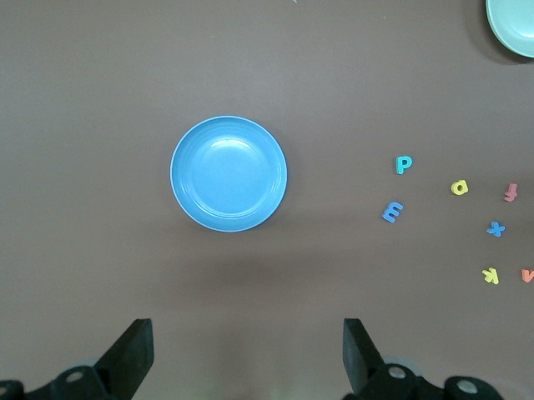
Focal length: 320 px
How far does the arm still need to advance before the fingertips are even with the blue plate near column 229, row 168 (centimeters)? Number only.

41.1

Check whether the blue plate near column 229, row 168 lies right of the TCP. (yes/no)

no

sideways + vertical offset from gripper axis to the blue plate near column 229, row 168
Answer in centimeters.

left by 6.1; up by 8.8

